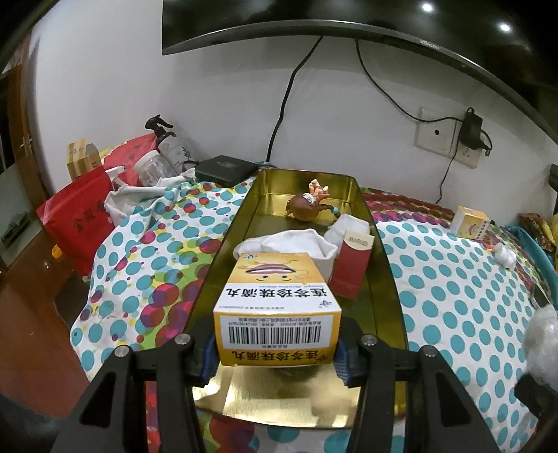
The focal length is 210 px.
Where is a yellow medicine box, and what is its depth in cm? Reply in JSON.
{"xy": [276, 312], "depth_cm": 7.8}
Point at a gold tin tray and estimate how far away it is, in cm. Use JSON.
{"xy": [297, 397], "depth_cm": 13.5}
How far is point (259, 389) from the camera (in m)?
0.140
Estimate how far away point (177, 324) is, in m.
0.186
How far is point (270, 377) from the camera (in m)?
0.149
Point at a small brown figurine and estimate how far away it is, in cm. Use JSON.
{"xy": [305, 206], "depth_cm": 28.8}
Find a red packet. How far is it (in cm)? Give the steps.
Position in the image: (351, 263)
Edges: (341, 296), (361, 233)
Span in the image = sqrt((361 - 341)**2 + (296 - 233)**2) = 66 px
Real span ~ 6.1 cm
Distance = focal length * real span / span in the image = 210 * 6.1 / 66 = 19.4 cm
